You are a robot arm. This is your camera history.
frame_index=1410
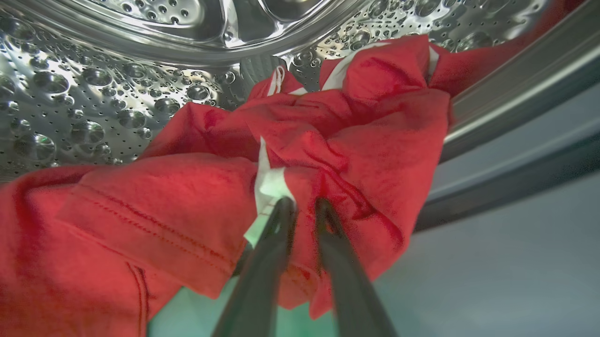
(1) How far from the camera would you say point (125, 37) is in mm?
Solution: About 244 mm.
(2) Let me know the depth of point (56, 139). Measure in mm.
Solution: About 186 mm.
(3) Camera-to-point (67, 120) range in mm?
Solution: About 193 mm.
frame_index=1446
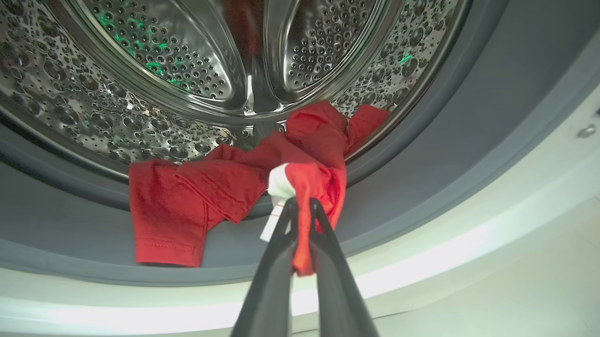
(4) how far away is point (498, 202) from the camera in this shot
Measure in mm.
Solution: About 144 mm.
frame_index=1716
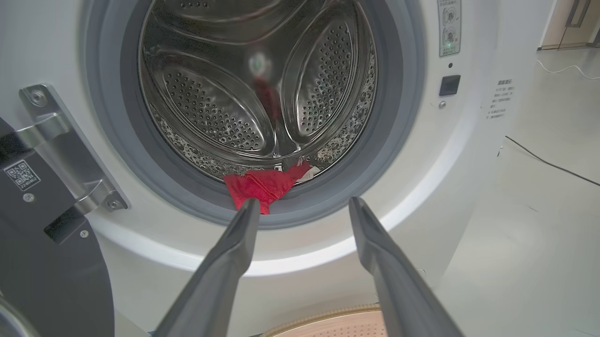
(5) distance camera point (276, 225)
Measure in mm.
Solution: About 305 mm.
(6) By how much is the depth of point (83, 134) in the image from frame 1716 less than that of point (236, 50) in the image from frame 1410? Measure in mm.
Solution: 93 mm.
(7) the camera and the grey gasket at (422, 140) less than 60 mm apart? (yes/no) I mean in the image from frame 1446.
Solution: No.
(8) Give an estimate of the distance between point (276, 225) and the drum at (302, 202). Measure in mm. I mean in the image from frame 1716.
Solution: About 45 mm.
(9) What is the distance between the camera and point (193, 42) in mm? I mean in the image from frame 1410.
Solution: About 277 mm.
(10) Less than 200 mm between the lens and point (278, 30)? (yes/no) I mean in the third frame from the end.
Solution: No.
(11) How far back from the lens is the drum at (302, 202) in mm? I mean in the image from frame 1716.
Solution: About 312 mm.
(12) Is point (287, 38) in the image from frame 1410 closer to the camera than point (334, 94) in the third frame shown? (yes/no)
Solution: Yes.
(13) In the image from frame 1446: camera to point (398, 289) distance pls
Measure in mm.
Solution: About 205 mm.
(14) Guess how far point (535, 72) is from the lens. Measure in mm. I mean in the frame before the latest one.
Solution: About 87 mm.
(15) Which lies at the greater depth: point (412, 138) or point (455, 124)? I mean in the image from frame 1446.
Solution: Point (412, 138).
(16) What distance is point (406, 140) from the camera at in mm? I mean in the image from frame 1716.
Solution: About 271 mm.
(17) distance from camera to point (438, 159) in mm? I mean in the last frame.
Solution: About 290 mm.
